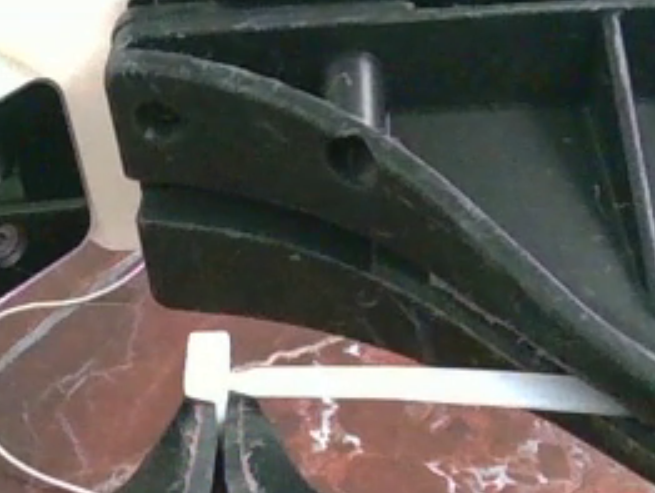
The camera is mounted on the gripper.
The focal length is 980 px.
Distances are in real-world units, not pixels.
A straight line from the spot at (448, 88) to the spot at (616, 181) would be 3.0 cm long.
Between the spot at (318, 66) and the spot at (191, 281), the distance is 4.4 cm.
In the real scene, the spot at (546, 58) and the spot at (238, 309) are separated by 6.5 cm, point to point.
